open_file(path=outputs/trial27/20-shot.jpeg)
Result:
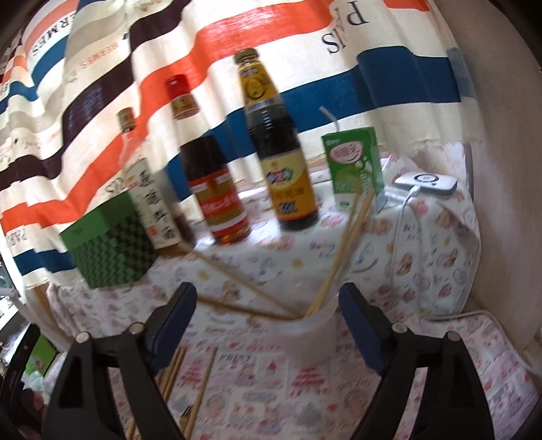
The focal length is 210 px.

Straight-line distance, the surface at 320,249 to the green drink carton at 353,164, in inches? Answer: 4.5 inches.
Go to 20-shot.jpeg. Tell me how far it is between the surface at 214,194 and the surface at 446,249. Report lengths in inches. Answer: 14.1 inches.
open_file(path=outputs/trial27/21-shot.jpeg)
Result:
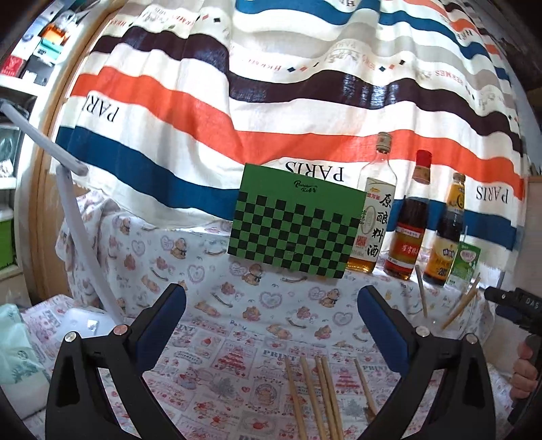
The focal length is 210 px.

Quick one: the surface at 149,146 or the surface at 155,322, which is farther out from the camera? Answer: The surface at 149,146.
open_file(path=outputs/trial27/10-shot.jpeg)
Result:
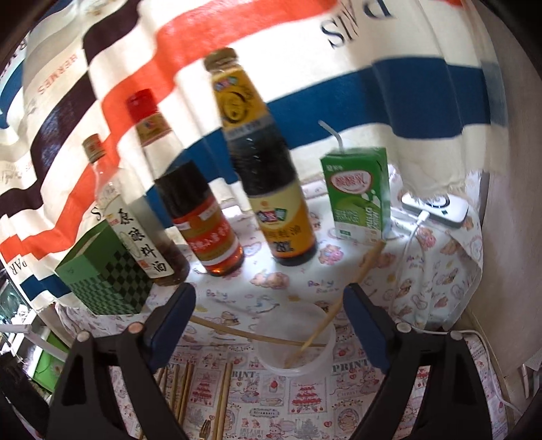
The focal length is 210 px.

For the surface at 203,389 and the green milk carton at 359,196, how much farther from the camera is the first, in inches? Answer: 2.3 inches.
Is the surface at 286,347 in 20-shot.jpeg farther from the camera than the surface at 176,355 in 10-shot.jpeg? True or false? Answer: False.
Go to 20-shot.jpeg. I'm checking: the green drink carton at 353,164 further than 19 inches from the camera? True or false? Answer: False.
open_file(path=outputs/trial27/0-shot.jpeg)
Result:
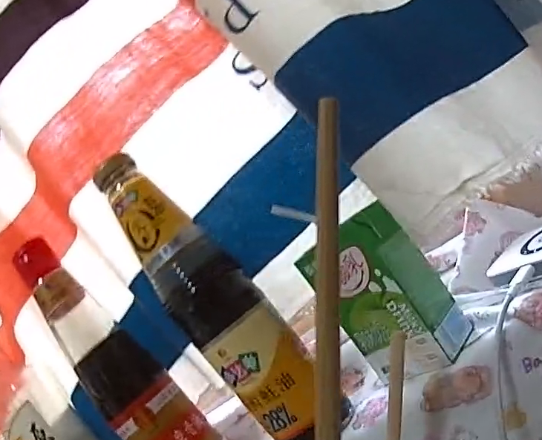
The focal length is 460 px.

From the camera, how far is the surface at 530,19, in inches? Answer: 8.1 inches.
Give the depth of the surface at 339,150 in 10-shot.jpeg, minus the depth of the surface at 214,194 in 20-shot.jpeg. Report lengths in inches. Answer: -2.5 inches.
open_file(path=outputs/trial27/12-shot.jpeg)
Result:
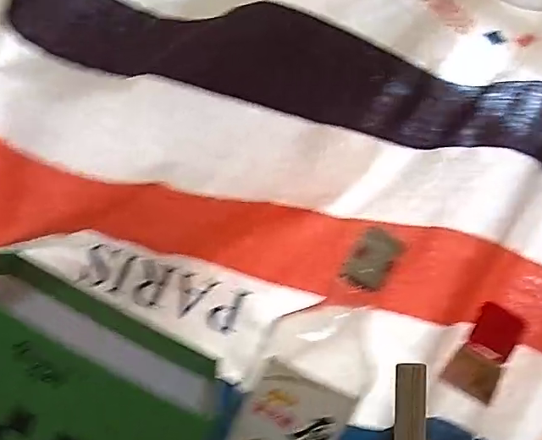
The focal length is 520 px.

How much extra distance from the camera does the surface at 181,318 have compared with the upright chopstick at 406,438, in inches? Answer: 9.8 inches.
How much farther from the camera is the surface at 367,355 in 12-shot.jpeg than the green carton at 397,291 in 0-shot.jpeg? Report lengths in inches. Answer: 1.7 inches.
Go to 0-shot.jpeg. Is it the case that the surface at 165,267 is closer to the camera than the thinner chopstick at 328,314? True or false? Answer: False.
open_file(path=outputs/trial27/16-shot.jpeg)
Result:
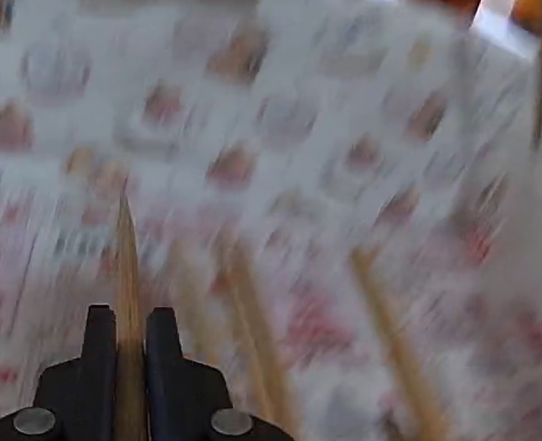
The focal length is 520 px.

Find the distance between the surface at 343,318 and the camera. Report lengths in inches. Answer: 10.8 inches.
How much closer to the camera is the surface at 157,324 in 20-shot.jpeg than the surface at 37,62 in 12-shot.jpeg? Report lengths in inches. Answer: 9.3 inches.
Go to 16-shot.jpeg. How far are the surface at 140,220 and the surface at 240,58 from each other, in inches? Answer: 4.2 inches.
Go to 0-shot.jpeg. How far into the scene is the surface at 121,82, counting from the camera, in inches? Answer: 12.9 inches.
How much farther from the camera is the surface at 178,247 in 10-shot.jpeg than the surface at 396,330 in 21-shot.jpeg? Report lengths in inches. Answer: 9.3 inches.
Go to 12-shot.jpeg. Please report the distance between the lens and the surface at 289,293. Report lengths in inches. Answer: 14.6 inches.
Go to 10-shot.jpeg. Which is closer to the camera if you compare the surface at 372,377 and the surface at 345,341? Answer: The surface at 372,377.
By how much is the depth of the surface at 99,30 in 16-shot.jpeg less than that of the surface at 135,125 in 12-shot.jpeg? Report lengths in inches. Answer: 2.6 inches.
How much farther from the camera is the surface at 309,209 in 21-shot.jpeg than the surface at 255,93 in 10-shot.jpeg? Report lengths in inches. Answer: 4.7 inches.
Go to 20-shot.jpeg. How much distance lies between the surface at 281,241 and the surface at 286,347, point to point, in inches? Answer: 5.2 inches.
